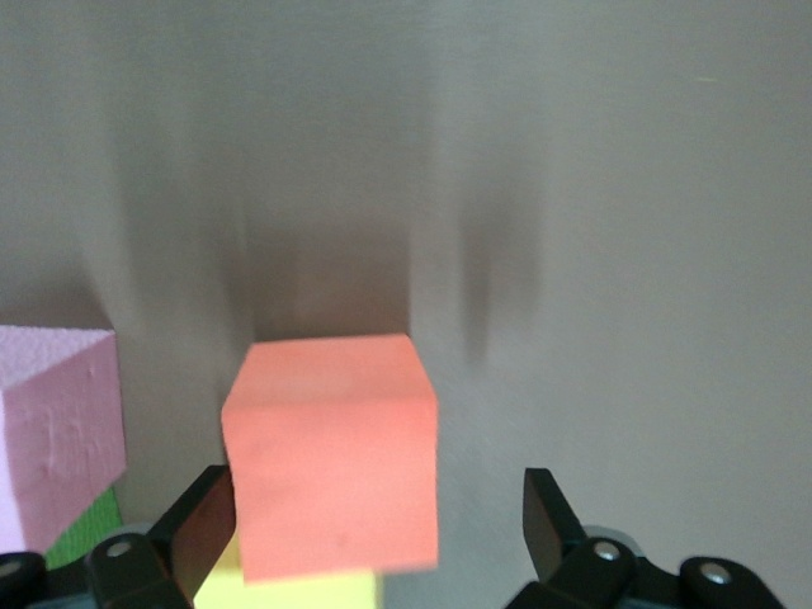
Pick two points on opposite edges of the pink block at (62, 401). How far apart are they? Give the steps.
Real size ≈ 7.5 cm
Edge pixels: (62, 329), (62, 533)
Size in the image = 533 − 329 = 204 px
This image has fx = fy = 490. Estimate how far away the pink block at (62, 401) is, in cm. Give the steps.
Distance = focal length × real size / size in the image = 490 × 7.5 / 204 = 18.0 cm
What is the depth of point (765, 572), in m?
0.232
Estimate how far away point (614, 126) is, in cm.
18.2
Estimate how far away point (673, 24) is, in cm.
17.5
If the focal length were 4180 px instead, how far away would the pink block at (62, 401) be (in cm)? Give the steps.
Distance = focal length × real size / size in the image = 4180 × 7.5 / 204 = 153.7 cm
